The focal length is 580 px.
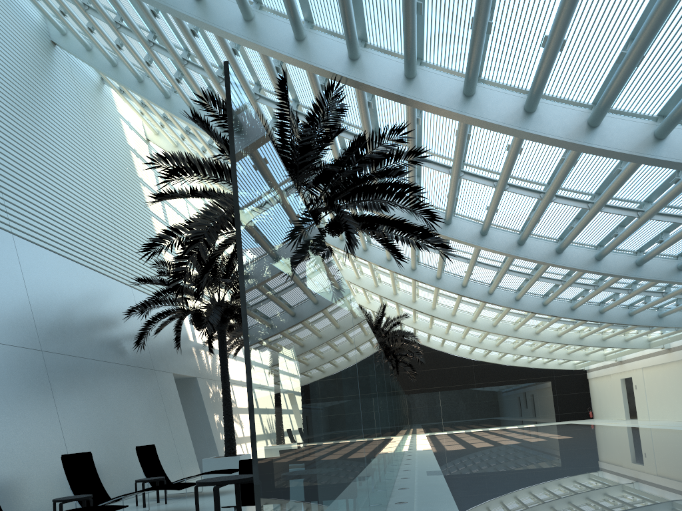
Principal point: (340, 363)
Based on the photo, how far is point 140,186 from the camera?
2038 centimetres

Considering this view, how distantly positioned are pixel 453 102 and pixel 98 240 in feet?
35.3

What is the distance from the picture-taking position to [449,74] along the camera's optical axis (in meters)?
9.10

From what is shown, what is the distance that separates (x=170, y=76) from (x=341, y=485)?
13.7 m

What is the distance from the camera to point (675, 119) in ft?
26.1

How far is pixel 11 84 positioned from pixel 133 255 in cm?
535

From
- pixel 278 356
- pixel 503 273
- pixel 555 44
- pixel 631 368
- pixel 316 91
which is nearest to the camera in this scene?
pixel 278 356

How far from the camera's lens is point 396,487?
10695 mm

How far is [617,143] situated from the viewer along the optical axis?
857cm

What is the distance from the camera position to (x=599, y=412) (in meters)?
36.5

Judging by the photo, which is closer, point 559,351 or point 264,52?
point 264,52

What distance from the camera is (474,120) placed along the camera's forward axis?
8936 millimetres

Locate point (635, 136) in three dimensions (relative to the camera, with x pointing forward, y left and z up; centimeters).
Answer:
(855, -433, 335)

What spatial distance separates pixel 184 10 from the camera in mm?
9674

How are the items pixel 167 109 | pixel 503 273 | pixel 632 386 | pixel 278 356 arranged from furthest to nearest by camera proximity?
pixel 632 386
pixel 503 273
pixel 167 109
pixel 278 356

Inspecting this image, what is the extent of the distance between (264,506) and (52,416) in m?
10.6

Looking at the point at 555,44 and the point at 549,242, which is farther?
the point at 549,242

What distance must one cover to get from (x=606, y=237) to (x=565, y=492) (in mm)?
7737

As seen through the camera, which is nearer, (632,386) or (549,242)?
(549,242)

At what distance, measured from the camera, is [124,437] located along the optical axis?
535 inches

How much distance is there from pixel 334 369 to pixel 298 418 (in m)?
1.45

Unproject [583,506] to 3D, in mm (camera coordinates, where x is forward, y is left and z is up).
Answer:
(7354, -3066, -1816)

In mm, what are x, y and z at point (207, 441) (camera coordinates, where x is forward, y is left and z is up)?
(19401, 4462, -2609)
